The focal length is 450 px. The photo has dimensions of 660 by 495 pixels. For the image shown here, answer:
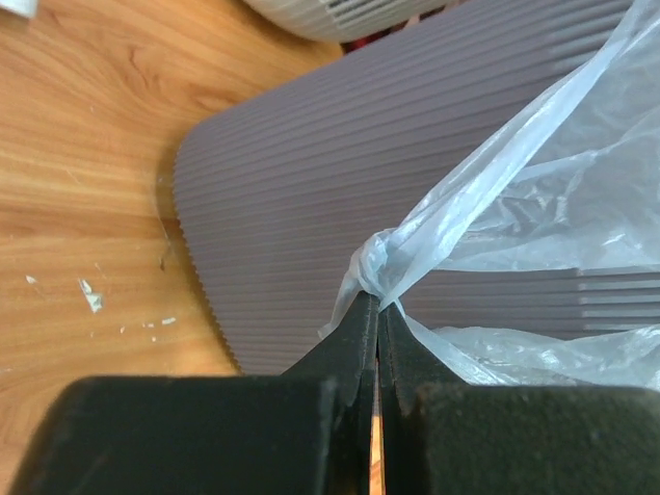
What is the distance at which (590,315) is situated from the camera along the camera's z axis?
0.471 feet

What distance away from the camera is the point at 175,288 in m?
0.272

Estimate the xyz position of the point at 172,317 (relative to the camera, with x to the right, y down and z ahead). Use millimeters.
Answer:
(-89, 40, 266)

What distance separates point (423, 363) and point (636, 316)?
96mm

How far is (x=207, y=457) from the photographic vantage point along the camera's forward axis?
0.031 meters

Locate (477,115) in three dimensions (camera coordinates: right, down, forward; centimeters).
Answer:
(5.3, -4.7, 15.5)

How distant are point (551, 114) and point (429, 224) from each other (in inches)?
2.02

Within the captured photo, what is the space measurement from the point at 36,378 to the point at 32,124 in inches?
4.68

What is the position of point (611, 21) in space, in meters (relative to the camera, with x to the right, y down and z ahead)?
(0.087, -0.070, 0.129)

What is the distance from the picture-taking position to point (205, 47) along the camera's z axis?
328mm

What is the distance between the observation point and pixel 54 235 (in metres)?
0.228

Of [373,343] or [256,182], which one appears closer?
[373,343]

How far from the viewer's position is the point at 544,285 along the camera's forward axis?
0.494ft

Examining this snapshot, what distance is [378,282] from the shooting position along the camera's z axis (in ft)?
0.431

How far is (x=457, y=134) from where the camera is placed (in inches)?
6.30

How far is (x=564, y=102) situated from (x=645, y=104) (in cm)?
2.6

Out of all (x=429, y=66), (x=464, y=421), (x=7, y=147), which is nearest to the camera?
(x=464, y=421)

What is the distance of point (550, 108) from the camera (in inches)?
5.11

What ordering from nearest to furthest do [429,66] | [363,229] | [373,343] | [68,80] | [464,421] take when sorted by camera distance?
[464,421] → [373,343] → [429,66] → [363,229] → [68,80]

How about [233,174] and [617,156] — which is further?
[233,174]

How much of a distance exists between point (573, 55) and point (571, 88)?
0.014m

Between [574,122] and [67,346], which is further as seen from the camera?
[67,346]

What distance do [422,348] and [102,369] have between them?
19.2 cm
